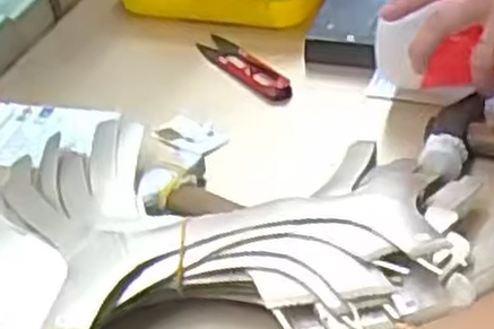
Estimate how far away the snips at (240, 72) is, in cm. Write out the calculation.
Edges: (200, 43), (287, 102)
Physical size ≈ 8.2 cm
Apparent size = sqrt((287 - 200)^2 + (102 - 43)^2) = 105 px
Focal length ≈ 880 px
Distance from the camera = focal length * physical size / apparent size = 880 * 8.2 / 105 = 68.7 cm
